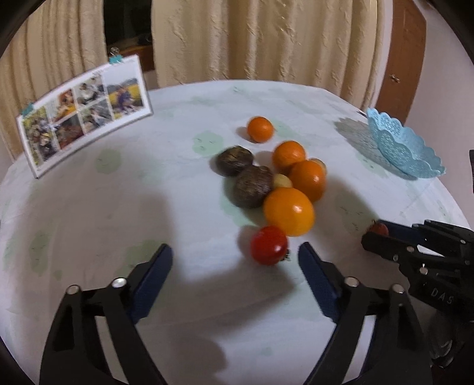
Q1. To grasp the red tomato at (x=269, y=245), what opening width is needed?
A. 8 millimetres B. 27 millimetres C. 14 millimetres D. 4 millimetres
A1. B.

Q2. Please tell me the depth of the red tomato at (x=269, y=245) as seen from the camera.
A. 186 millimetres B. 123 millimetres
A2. B.

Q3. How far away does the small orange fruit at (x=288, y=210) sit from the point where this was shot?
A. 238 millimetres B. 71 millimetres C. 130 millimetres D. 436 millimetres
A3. C.

